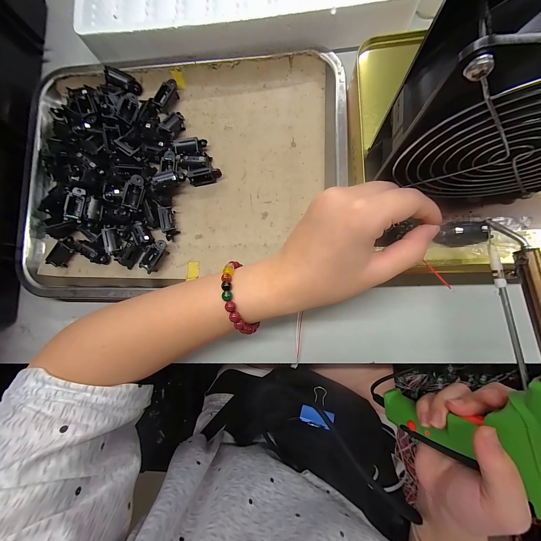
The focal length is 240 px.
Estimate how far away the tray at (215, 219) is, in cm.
25.8
